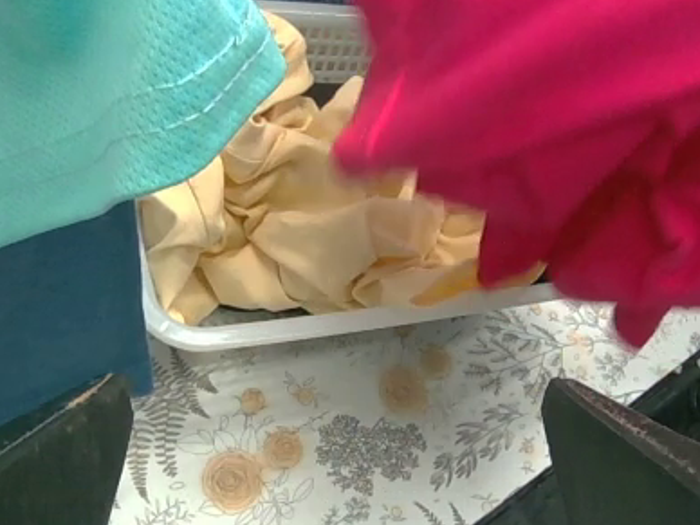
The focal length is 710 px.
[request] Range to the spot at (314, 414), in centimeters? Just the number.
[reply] 49.7
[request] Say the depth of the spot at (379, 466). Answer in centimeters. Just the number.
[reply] 49.4
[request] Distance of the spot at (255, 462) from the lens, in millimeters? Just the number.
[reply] 464
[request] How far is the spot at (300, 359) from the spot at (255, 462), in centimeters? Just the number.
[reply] 8.4
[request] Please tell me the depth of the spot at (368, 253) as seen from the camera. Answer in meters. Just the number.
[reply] 0.442
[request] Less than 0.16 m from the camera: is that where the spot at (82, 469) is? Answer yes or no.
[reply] Yes
